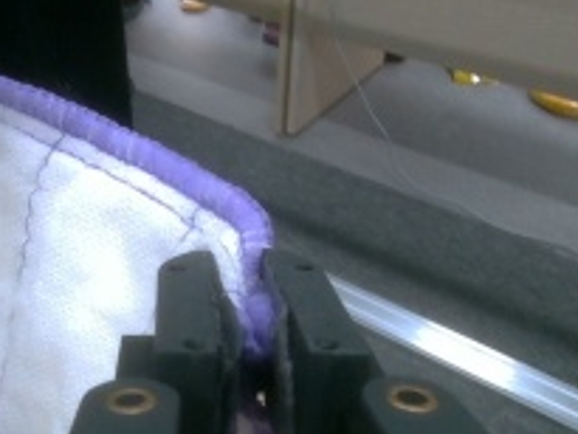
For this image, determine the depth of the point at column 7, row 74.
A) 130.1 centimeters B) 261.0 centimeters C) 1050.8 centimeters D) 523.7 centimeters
A
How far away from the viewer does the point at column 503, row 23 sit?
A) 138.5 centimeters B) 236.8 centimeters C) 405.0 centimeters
A
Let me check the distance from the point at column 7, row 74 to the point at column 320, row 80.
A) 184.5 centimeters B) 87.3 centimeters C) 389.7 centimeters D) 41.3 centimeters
B
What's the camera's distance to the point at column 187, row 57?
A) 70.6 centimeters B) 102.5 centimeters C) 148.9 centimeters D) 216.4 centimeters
D
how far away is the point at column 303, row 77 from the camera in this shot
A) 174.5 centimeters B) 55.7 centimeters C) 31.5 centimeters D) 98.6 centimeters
A
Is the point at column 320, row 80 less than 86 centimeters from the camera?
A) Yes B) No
B
